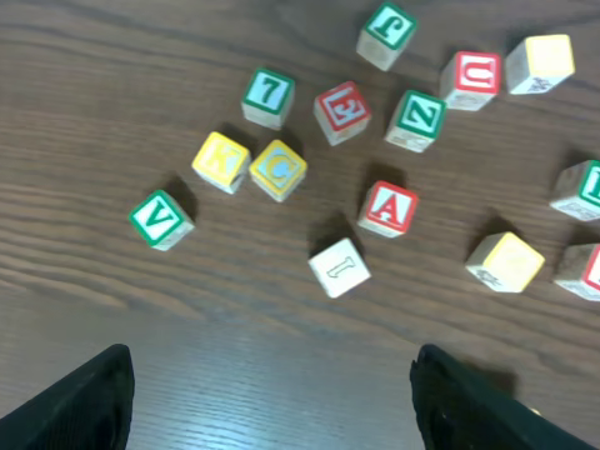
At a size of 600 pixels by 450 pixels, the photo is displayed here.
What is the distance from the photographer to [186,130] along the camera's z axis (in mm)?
311

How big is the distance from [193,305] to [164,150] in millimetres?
121

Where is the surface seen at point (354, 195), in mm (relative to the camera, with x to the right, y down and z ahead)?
(40, -22, 310)

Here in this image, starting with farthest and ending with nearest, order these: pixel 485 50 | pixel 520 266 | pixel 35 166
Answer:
pixel 485 50 → pixel 35 166 → pixel 520 266

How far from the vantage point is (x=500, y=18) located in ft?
1.097

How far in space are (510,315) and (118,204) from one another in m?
0.301

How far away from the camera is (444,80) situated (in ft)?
1.033

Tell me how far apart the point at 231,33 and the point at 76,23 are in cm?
13.0

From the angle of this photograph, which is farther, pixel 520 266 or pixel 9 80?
pixel 9 80

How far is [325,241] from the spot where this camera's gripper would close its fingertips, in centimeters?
21.2

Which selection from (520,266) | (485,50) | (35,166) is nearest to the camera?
(520,266)

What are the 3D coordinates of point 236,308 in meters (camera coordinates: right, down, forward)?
(-0.047, 0.061, 0.295)

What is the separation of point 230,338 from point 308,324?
0.057 meters

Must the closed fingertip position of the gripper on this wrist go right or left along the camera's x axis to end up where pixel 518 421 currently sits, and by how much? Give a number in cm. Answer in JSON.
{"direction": "right", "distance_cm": 4.1}

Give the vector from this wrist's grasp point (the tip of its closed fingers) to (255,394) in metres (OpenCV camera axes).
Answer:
(-0.024, 0.087, 0.192)

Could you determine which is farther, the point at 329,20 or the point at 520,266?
the point at 329,20

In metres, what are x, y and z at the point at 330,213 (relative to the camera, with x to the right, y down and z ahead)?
(0.022, -0.009, 0.307)

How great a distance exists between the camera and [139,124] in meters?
0.311

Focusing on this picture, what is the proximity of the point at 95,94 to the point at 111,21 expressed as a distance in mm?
64

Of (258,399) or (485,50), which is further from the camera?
(485,50)

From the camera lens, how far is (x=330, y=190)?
310 mm

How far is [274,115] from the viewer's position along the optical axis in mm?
287

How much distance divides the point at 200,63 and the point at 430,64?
18.2 centimetres

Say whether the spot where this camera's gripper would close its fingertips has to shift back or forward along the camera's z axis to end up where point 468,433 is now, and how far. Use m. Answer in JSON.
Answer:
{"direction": "back", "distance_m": 0.027}

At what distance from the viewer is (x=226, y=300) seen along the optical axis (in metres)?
0.295

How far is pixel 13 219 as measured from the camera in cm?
29.6

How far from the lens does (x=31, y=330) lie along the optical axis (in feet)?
0.936
